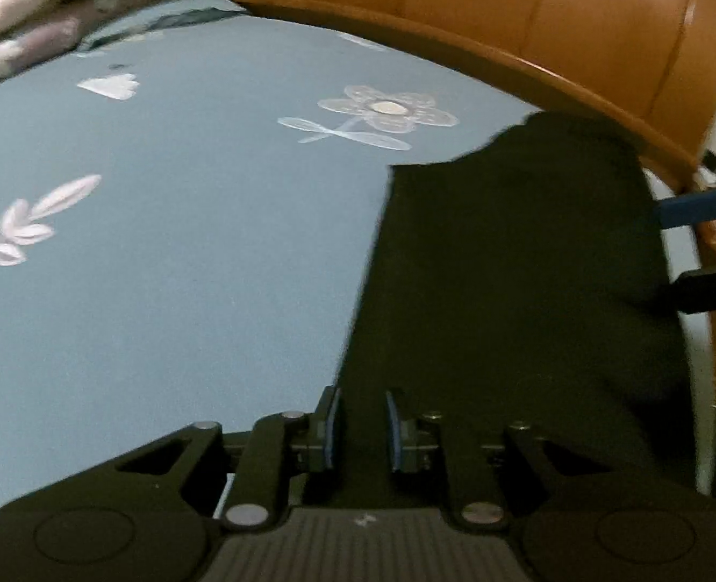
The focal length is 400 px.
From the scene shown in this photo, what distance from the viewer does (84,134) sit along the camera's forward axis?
307mm

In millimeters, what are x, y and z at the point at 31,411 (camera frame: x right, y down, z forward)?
(-157, 56, 138)

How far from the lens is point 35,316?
17.2 cm

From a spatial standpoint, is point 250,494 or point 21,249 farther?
point 21,249

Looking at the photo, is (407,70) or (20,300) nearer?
(20,300)

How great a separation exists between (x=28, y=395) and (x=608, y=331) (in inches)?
13.01

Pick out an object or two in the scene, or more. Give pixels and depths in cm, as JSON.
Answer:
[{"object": "blue flowered bed sheet", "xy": [154, 261], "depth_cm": 21.6}, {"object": "black garment", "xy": [504, 289], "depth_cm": 22.7}]

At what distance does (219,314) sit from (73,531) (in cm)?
15.9

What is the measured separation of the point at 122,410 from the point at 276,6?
37.09 inches

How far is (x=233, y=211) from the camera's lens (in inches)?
10.20

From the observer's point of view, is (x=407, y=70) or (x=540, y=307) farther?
(x=407, y=70)

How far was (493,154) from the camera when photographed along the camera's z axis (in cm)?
33.7

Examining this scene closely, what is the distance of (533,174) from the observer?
31.7 cm

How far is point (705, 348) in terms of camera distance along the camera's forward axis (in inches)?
10.18

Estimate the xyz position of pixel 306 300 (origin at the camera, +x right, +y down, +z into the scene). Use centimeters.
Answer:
(-2.8, 0.5, 21.8)

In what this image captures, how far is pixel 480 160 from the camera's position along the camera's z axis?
0.33 m

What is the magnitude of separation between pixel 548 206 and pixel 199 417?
286mm

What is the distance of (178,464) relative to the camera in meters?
0.07
